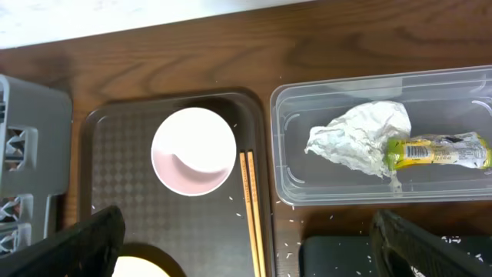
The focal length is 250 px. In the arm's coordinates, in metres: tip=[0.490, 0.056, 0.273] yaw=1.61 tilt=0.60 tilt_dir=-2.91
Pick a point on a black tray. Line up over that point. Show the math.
Black tray: pixel (192, 226)
Where the gripper would land: (269, 191)
Error right in the image ≈ -0.116 m
Error up in the image ≈ -0.053 m
Image right, in the arm's axes = (cos(yaw), sin(yaw)) = (cos(1.61), sin(1.61)) = (-0.039, 0.999)
Image up, in the arm's axes = (-sin(yaw), cos(yaw)) = (-0.999, -0.039)
Move = error right * image right + error up * image up = -0.116 * (-0.039, 0.999) + (-0.053) * (-0.999, -0.039) = (0.057, -0.114) m
Target = tip + move = (0.490, 0.056) + (0.057, -0.114) = (0.547, -0.058) m
Length of the move = sqrt(0.057^2 + (-0.114)^2) = 0.127 m
Lined up before moving (within 0.02 m)? 0.127 >= 0.02, so no
